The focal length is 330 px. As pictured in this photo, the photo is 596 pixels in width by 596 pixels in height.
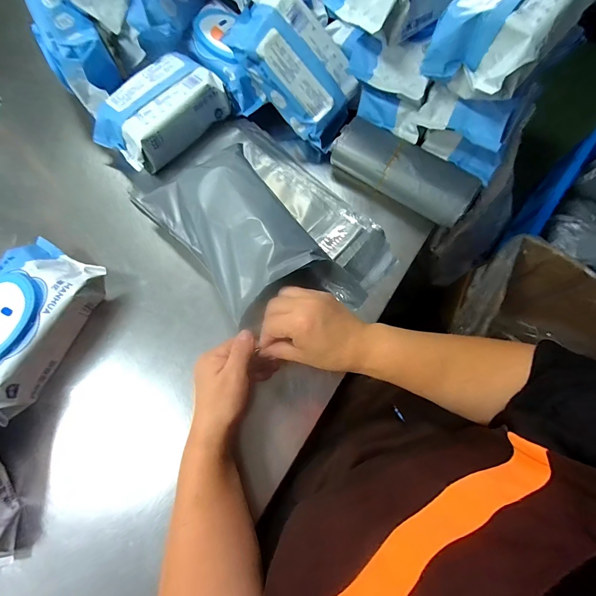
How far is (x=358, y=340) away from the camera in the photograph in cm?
33.1

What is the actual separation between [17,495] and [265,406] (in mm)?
292

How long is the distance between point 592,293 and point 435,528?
2.281 ft

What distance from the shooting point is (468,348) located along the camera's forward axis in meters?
0.344

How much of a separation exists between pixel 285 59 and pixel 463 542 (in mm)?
525

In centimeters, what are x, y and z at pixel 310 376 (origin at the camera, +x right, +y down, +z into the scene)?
(1.5, 10.1, 42.0)

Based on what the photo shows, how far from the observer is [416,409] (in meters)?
0.380

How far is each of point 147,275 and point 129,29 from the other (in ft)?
1.172

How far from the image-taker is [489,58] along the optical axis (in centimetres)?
32.7

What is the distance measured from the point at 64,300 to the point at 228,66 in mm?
390

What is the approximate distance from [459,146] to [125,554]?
65.6cm

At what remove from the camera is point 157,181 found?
486 millimetres

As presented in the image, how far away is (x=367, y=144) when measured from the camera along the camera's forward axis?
459 mm

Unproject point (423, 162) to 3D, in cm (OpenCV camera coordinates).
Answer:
(17.3, -18.6, 45.1)

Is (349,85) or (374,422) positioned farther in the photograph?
(349,85)

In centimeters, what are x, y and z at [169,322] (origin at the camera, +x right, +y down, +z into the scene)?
(-17.1, 3.3, 43.8)

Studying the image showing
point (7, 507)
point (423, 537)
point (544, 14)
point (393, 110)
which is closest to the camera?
point (423, 537)

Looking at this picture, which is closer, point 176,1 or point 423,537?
point 423,537

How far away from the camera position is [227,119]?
1.705ft

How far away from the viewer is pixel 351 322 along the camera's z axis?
343 millimetres

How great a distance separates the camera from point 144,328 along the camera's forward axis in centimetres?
43.4

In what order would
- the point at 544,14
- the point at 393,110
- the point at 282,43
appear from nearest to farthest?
1. the point at 544,14
2. the point at 282,43
3. the point at 393,110

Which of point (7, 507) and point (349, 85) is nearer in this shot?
point (7, 507)
